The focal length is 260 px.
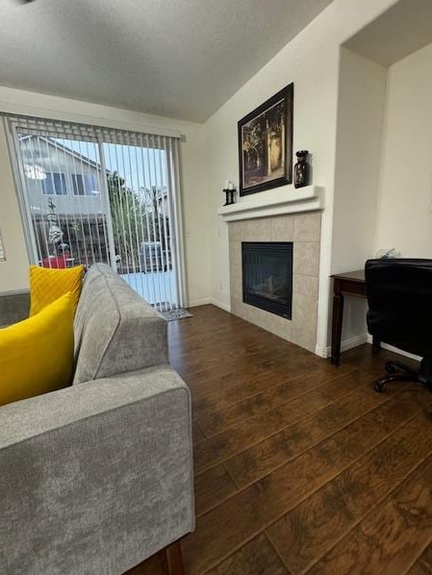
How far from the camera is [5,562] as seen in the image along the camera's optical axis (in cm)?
56

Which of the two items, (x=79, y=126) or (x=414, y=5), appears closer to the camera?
(x=414, y=5)

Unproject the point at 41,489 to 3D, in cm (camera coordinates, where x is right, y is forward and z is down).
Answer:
(-38, 56, 43)

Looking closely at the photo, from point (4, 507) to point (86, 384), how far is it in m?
0.26

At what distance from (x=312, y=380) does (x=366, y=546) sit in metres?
1.01

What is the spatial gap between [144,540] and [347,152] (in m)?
2.42

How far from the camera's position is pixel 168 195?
11.0 feet

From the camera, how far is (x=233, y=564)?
0.88 meters

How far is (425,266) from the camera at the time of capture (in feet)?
4.21

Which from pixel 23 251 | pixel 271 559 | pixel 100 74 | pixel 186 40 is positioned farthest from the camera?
pixel 23 251

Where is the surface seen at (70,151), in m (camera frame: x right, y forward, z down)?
(-1.60, 2.74, -1.51)

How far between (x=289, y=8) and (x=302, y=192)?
4.03ft

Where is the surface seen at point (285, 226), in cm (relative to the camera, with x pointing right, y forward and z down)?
(64, 237, -57)

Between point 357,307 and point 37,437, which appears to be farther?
point 357,307

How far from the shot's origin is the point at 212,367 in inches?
83.0

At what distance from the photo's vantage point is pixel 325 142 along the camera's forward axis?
1903 millimetres

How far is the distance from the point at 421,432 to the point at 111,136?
3760 mm

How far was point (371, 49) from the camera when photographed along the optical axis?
1.77 meters

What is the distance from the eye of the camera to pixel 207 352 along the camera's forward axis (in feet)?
7.79

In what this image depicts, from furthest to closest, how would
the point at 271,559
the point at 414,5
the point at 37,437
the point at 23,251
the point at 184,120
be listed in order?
the point at 184,120 → the point at 23,251 → the point at 414,5 → the point at 271,559 → the point at 37,437

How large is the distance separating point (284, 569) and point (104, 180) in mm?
3377

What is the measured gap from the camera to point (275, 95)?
2.25m

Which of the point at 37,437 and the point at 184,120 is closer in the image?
the point at 37,437
